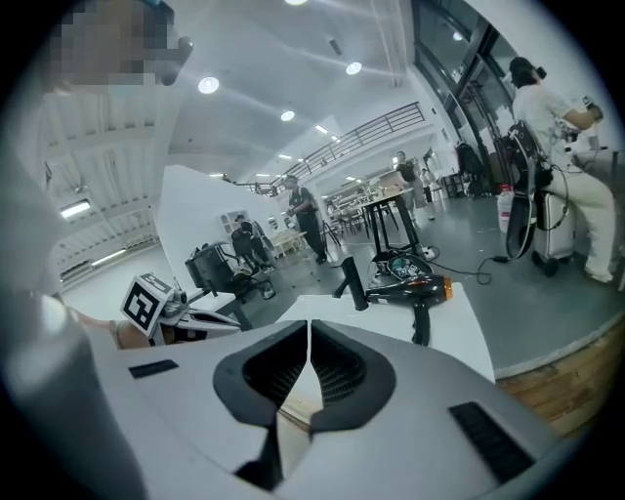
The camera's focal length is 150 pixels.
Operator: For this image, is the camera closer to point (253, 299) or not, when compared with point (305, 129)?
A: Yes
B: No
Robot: A
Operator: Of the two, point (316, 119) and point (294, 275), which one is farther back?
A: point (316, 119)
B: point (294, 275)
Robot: A
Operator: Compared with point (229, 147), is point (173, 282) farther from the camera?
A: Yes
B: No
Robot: B
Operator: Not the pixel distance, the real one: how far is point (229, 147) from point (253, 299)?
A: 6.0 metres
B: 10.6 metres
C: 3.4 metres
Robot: A
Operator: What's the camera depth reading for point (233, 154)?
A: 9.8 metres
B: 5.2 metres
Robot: B
